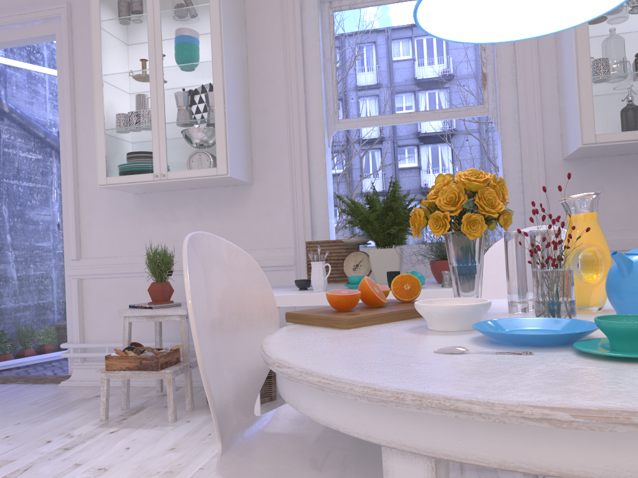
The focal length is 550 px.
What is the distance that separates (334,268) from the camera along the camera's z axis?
299 cm

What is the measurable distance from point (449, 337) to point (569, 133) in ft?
7.49

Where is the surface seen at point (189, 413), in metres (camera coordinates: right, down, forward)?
(-0.66, 0.89, 2.83)

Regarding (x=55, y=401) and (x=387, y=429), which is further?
(x=55, y=401)

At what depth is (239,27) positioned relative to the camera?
3.34 m

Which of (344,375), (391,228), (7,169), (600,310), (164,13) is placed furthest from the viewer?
(7,169)

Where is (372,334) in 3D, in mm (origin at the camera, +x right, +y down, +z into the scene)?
(101, 181, 1045)

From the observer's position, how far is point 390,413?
66 centimetres

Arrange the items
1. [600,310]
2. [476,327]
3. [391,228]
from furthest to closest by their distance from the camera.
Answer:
[391,228], [600,310], [476,327]

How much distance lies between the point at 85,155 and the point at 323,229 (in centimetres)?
169

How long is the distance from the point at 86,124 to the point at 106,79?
0.59m

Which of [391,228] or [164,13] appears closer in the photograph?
[391,228]

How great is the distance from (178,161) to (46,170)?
206 cm

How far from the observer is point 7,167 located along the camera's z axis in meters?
4.32

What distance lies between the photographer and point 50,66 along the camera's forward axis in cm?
521

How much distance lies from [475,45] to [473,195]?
236 centimetres

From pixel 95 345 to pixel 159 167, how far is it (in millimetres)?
1298

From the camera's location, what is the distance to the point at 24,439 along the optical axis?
2.54 meters

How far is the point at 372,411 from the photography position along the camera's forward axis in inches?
26.6

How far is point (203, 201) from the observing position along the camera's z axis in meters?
3.50

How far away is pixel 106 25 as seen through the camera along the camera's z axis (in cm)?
322

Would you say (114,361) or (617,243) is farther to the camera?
(617,243)

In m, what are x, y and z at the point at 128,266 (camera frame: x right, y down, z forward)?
(-1.24, 0.18, 3.58)
